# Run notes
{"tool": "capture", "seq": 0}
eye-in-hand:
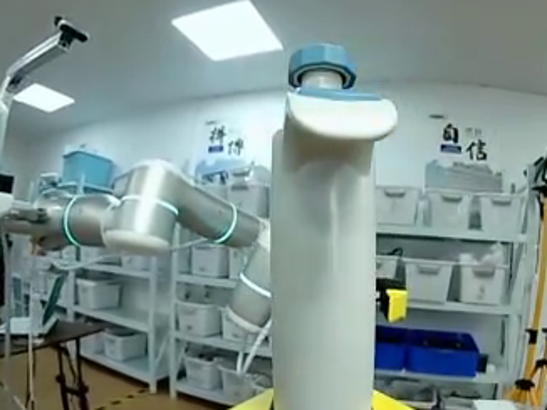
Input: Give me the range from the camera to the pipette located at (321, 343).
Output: About 0.07 meters
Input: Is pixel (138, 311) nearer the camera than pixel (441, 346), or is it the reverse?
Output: Pixel (441, 346)
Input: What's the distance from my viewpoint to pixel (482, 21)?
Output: About 1.67 meters
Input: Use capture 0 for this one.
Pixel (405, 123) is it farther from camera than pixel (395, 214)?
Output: Yep
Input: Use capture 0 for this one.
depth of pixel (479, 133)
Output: About 2.34 meters
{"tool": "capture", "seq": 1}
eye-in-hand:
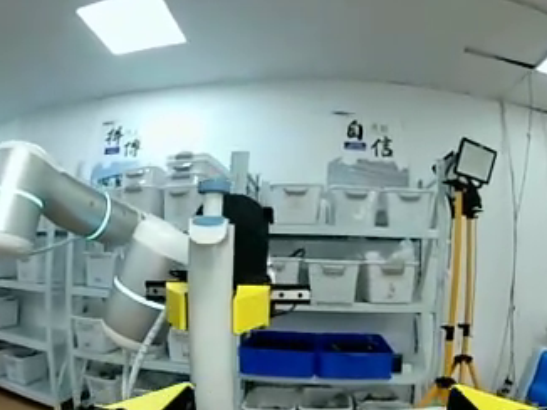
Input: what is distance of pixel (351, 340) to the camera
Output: About 2.15 meters
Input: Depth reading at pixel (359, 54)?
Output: About 2.32 meters
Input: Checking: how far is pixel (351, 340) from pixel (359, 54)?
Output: About 1.98 meters
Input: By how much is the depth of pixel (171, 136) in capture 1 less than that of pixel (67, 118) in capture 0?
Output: 1.10 meters
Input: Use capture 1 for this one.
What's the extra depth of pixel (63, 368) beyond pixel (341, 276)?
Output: About 0.31 meters
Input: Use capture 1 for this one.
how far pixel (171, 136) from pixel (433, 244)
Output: About 2.11 meters
